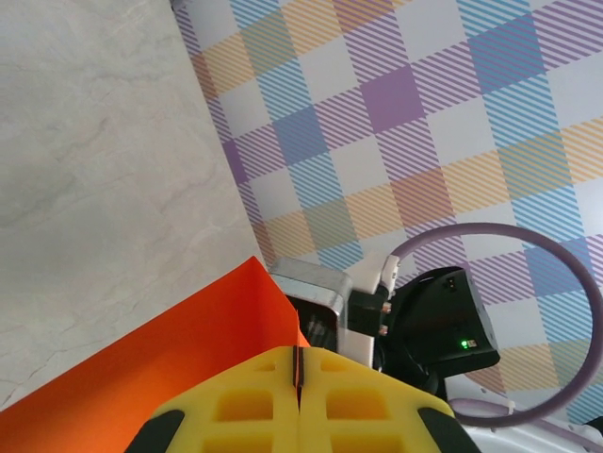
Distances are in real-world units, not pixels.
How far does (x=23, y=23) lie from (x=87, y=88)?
0.078 meters

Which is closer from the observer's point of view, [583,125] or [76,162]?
[76,162]

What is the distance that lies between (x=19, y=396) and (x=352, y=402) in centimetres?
33.1

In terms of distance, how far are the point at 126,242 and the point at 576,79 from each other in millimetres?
667

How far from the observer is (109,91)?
459mm

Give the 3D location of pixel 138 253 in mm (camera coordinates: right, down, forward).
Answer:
(-184, 30, 432)

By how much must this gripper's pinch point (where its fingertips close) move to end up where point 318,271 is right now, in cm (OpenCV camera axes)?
(1.0, -1.4, 8.8)

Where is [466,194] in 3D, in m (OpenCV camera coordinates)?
(0.295, -0.057, 0.636)

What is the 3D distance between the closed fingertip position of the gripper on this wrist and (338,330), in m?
0.091

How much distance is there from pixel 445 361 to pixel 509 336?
1.711 ft

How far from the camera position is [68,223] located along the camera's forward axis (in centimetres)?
36.3

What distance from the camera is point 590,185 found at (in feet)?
1.877

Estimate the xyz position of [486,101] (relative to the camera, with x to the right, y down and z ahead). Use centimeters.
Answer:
(30.7, -20.3, 59.1)

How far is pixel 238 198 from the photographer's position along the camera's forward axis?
67.4cm

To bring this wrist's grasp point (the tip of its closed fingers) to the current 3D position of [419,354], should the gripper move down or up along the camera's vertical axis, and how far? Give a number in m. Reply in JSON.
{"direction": "down", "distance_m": 0.050}

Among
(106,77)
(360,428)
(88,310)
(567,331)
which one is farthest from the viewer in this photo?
(567,331)

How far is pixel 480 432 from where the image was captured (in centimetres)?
30.2

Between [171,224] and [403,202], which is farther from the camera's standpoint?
[403,202]

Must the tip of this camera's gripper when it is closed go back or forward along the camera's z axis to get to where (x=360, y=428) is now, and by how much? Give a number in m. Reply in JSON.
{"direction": "back", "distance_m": 0.036}

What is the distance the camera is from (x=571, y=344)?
64.1 cm

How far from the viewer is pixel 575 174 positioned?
0.576 meters

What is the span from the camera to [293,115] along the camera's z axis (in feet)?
2.293

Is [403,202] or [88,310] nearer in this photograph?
[88,310]

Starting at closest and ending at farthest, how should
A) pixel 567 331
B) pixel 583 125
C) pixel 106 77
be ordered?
pixel 106 77 → pixel 583 125 → pixel 567 331

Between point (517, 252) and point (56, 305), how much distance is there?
2.186 ft

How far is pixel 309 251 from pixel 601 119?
52.2cm

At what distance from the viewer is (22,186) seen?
1.089 feet
